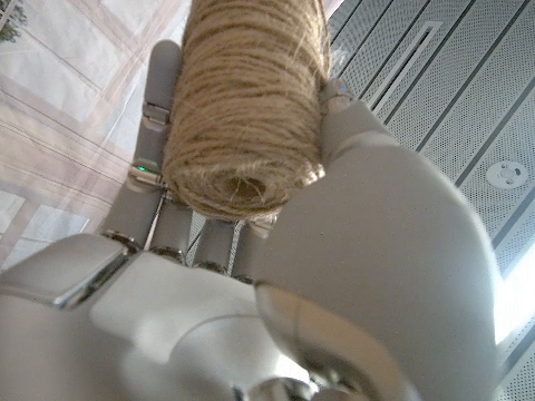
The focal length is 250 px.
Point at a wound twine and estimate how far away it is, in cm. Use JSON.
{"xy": [250, 101], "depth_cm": 8.4}
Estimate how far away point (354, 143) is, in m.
0.080
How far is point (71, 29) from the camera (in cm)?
43.2
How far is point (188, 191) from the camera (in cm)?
9.7
